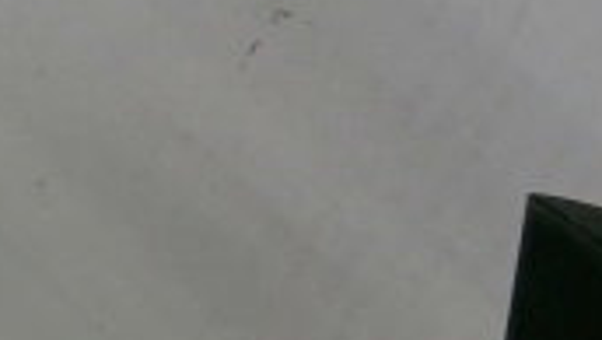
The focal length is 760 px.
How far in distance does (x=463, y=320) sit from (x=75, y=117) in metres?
0.117

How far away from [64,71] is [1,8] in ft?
0.078

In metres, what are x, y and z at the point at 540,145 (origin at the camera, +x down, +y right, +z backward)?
(-0.006, 0.062, -0.217)

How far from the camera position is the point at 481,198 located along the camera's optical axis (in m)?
0.214

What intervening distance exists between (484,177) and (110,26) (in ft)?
0.351

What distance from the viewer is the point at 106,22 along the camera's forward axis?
19.7 centimetres

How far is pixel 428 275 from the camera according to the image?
0.212 m

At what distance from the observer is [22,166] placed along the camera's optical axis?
0.193 metres

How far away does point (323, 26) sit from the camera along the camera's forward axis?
0.207 metres

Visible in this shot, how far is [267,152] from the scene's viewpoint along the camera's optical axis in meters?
0.204

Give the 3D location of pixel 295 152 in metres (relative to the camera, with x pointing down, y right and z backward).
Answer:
(-0.005, -0.002, -0.206)

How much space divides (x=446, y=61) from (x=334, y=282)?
65 mm

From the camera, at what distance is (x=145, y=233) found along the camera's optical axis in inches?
7.82

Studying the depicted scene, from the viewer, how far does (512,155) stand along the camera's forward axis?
21.6 cm

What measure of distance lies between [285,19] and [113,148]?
0.186 feet

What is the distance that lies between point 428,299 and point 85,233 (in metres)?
0.093

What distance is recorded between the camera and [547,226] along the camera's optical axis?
0.100m

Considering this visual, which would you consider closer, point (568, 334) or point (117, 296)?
point (568, 334)

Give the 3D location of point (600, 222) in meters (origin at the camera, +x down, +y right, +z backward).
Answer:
(0.006, 0.034, -0.097)
